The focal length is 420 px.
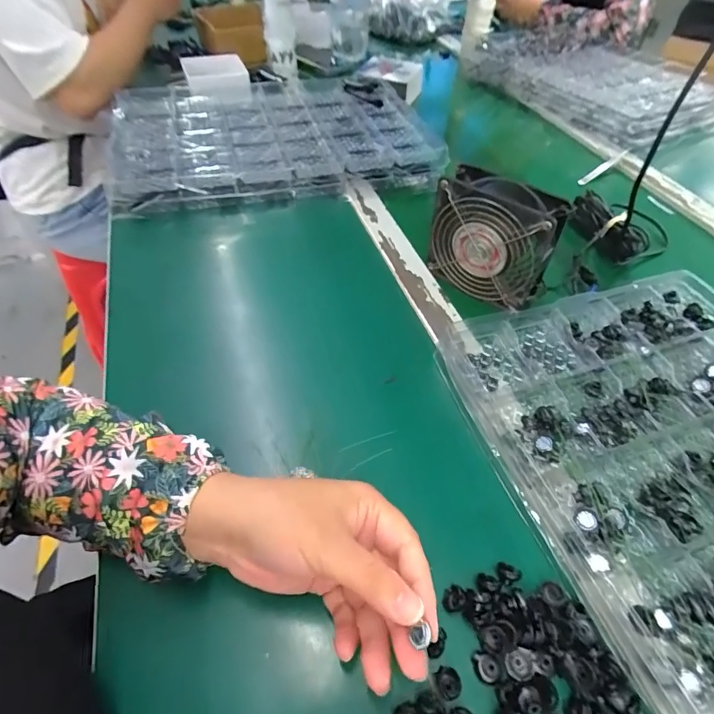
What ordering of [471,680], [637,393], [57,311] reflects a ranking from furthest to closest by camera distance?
[57,311]
[637,393]
[471,680]

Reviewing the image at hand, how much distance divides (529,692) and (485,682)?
0.94 inches

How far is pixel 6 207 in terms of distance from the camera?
5.483ft

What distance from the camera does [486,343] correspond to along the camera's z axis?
38.8cm

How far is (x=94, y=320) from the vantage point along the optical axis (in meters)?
1.156

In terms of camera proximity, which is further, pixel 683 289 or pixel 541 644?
pixel 683 289

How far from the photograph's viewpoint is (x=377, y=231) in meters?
0.534

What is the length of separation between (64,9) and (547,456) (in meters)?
0.961

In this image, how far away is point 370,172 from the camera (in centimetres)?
57.5

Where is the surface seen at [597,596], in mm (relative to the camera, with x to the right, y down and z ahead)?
(155, 154, 272)

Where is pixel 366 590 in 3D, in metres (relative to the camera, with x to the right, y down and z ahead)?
(0.005, 0.110, 0.199)

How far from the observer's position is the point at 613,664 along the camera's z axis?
24.6 cm

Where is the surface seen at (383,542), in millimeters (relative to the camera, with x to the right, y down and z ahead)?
(14, 99, 225)

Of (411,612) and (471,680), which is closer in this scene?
(411,612)

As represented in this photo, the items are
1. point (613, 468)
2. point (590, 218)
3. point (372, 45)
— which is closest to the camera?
point (613, 468)

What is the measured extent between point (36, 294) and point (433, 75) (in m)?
1.537

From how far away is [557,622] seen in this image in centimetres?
25.9

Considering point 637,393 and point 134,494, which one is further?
point 637,393

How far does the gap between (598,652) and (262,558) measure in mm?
206

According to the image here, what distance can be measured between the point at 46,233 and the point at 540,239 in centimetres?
103.3

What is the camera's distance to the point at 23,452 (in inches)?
9.88

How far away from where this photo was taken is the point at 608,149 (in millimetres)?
725

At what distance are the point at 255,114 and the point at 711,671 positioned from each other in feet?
2.638
